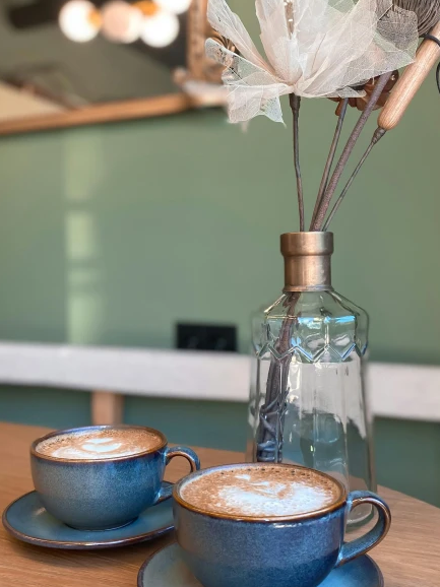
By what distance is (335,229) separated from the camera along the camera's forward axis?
118 centimetres

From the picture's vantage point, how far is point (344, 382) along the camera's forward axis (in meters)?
0.62

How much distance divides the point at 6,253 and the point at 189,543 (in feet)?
4.19

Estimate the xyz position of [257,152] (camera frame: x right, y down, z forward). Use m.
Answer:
(0.07, -0.28, 1.26)

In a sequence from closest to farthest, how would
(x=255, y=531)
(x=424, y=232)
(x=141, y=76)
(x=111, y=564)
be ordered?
(x=255, y=531) < (x=111, y=564) < (x=424, y=232) < (x=141, y=76)

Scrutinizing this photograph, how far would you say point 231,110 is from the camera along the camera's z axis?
0.62m

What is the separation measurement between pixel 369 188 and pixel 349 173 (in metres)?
0.05

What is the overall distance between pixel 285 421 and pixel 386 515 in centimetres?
17

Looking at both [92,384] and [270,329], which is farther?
[92,384]

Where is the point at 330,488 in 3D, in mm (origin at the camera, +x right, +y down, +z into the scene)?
(78, 138, 446)

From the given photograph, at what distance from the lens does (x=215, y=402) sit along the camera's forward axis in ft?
4.23

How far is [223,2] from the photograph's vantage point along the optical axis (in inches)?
24.2

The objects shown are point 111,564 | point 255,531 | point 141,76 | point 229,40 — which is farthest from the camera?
point 141,76

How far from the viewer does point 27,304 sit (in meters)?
1.53

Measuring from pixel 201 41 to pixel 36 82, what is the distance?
429 millimetres

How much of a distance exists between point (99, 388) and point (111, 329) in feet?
0.48

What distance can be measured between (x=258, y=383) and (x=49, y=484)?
222mm

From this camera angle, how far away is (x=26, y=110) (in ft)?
4.86

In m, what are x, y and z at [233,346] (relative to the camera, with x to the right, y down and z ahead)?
(0.03, 0.11, 1.27)

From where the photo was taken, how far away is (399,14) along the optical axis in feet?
1.86

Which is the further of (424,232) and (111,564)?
(424,232)

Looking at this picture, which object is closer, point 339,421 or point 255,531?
point 255,531

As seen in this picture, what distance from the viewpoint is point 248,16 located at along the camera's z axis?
1.24 meters
